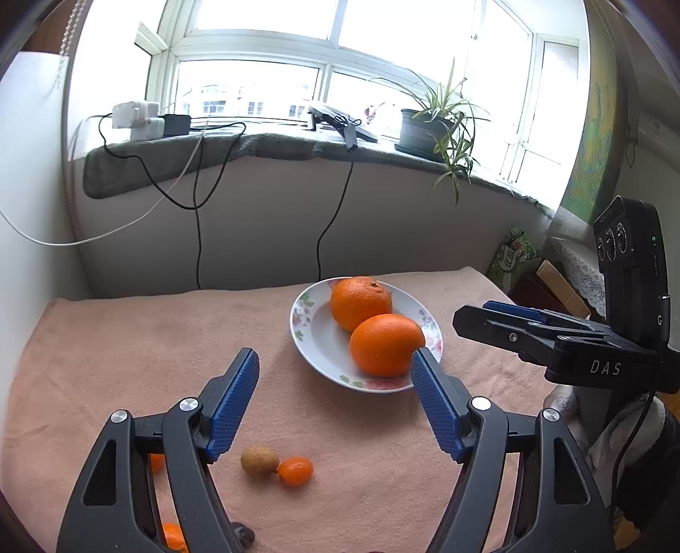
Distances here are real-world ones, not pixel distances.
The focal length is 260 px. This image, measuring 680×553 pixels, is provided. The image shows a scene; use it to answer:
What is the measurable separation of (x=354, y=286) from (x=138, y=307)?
28.8 cm

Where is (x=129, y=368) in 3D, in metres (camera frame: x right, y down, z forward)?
(-0.222, 0.092, 0.206)

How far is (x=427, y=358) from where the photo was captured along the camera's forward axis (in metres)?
0.103

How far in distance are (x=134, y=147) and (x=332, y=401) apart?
466 millimetres

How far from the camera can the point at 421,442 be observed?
207 millimetres

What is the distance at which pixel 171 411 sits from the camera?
2.62 inches

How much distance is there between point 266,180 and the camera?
40.8 cm

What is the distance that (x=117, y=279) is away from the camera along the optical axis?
1.268 feet

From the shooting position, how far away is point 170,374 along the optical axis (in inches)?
8.62

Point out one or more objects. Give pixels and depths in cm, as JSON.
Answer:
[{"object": "brown longan", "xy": [259, 460], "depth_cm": 15.8}, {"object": "white floral plate", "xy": [316, 340], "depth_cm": 28.5}, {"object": "potted plant", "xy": [429, 128], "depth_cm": 51.4}, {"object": "kumquat", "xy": [294, 471], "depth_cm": 15.9}]

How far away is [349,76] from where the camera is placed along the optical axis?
0.974 m

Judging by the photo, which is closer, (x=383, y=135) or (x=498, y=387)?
(x=498, y=387)

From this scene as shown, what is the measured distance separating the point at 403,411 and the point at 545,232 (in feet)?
3.898

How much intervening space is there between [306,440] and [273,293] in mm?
211

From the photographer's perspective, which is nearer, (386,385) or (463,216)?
(386,385)

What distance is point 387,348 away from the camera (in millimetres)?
235

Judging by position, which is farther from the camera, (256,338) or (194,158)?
(194,158)

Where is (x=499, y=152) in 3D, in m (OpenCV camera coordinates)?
(1.283, -1.016, 1.560)
